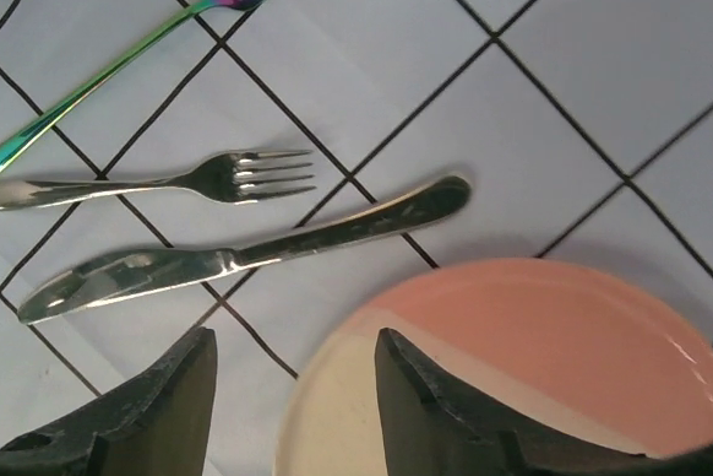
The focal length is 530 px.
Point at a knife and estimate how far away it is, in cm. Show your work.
Pixel: (130, 274)
Endpoints: (27, 298), (471, 190)
Size in pixels = sqrt((471 - 27)^2 + (298 - 190)^2) = 457 px
True size ≈ 21.7 cm
Depth = focal length * true size / size in pixels = 530 * 21.7 / 457 = 25.2 cm
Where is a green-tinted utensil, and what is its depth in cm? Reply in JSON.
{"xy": [0, 160], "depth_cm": 25.1}
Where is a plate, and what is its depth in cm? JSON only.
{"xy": [548, 333], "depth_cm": 22.7}
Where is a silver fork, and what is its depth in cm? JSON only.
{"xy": [234, 178], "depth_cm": 24.0}
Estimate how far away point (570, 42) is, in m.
0.214
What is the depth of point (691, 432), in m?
0.225
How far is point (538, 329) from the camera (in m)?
0.227
